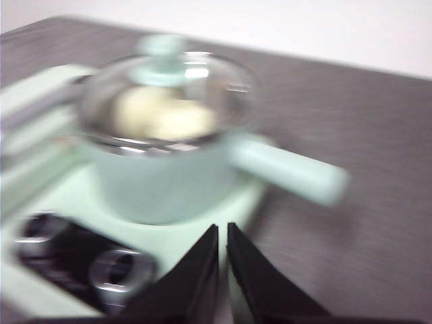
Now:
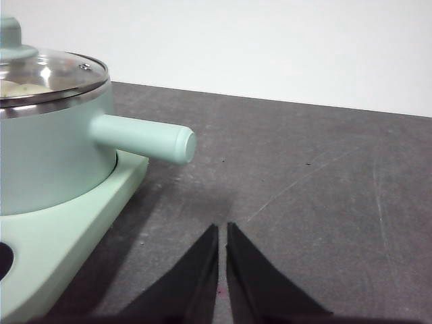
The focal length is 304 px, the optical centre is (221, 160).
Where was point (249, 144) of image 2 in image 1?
[381, 142]
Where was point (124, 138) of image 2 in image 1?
[269, 170]
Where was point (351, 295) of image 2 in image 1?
out of view
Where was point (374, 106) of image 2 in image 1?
out of view
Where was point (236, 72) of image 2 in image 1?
[371, 42]
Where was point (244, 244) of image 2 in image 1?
on the gripper
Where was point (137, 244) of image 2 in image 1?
hidden
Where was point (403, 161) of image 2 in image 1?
out of view
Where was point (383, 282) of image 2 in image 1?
out of view
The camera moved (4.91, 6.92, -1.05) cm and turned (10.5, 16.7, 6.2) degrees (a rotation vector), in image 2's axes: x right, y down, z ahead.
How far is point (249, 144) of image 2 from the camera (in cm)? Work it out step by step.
Match in image 1: (381, 142)
Lens distortion: small
Without the rotation = (381, 142) rotated by (-10.5, -16.7, -6.2) degrees = (281, 186)
Disparity in y = 186 - 144 = 42 px
Pixels from centre = 186 - 160 = 26 px
Depth = (focal length · move down - pixels from centre · move ahead) / disparity = (304 · 6.92 - 26 · (-1.05)) / 42 = (2103.68 - (-27.3)) / 42 = 2130.98 / 42 = 50.7 cm
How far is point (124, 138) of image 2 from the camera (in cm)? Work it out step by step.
Match in image 1: (269, 170)
Lens distortion: small
Without the rotation = (269, 170) rotated by (-10.5, -16.7, -6.2) degrees = (184, 226)
Disparity in y = 226 - 138 = 88 px
Pixels from centre = 226 - 160 = 66 px
Depth = (focal length · move down - pixels from centre · move ahead) / disparity = (304 · 6.92 - 66 · (-1.05)) / 88 = (2103.68 - (-69.3)) / 88 = 2172.98 / 88 = 24.7 cm
